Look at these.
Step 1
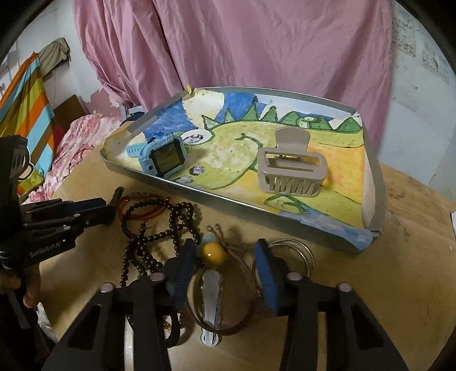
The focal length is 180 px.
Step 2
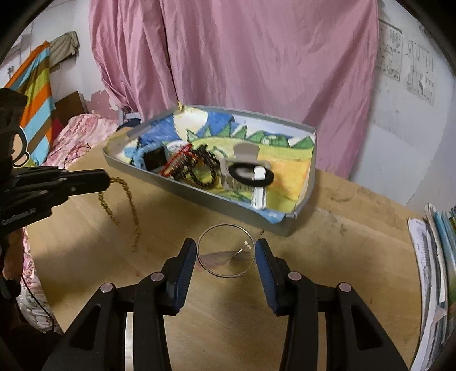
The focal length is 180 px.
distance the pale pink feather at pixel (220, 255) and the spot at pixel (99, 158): 13.9 inches.
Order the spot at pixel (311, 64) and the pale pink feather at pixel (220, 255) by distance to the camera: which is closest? The pale pink feather at pixel (220, 255).
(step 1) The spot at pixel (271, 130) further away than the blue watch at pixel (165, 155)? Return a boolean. True
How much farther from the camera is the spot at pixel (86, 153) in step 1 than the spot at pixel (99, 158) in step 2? 27.5 inches.
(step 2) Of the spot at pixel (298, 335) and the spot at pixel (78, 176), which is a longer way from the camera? The spot at pixel (78, 176).
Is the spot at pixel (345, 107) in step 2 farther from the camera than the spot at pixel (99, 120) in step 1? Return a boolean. False
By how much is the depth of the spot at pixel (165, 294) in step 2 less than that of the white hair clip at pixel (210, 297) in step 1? 1.4 inches.
